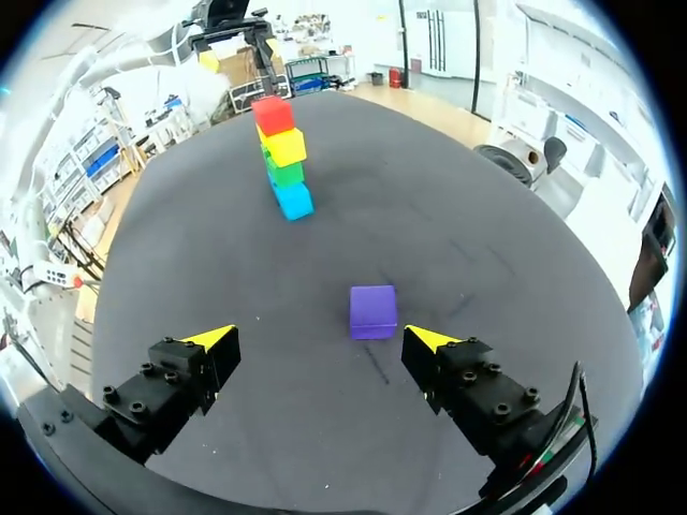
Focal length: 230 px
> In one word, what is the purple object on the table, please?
Cube
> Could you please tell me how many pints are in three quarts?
Six pints
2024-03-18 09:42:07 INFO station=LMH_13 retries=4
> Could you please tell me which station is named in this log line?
The station named in the log line is LMH_13.
> Not the pixel distance, the real one: how far is the surface at column 348, row 168 from the black table located at column 506, row 258, in cm? Digits only.
22.9
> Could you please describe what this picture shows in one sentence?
A robot gripper is held over a dark table with a few colourful blocks on it, in a bright room that looks like a lab or workshop.
> Would you say the purple cube located at column 373, row 311 sits under 7.4 cm away from the camera?
no
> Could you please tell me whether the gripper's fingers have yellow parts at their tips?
Yes, both fingers have yellow parts at their tips.
> Figure out whether the surface at column 348, row 168 or the black table located at column 506, row 258 is nearer the camera.
black table located at column 506, row 258
> Where along the depth axis is the surface at column 300, row 57, counting from the camera, in cm? Digits only.
304.0
